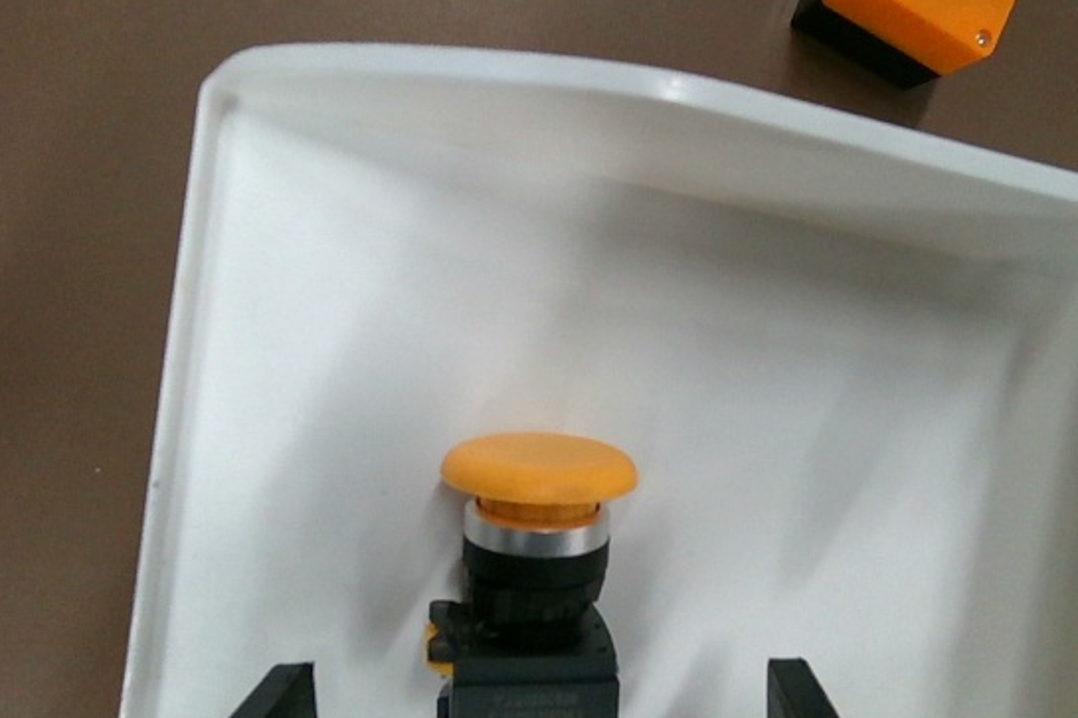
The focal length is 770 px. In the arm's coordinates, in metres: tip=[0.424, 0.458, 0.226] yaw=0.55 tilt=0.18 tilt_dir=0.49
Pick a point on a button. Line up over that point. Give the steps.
Button: pixel (535, 629)
Spot straight below the gripper: (541, 673)
Gap right in the image ≈ -0.002 m
Gap up in the image ≈ 0.015 m
Image right, in the arm's axes = (cos(yaw), sin(yaw)) = (cos(0.55), sin(0.55)) = (0.853, 0.523)
Image up, in the arm's axes = (-sin(yaw), cos(yaw)) = (-0.523, 0.853)
Move = gap right × image right + gap up × image up = -0.002 × (0.853, 0.523) + 0.015 × (-0.523, 0.853) = (-0.010, 0.012) m
Target = tip + move = (0.424, 0.458) + (-0.010, 0.012) = (0.414, 0.470) m
Distance to move = √((-0.010)² + 0.012²) = 0.016 m
Already lined up (within 0.02 m)? 0.016 < 0.02, so yes
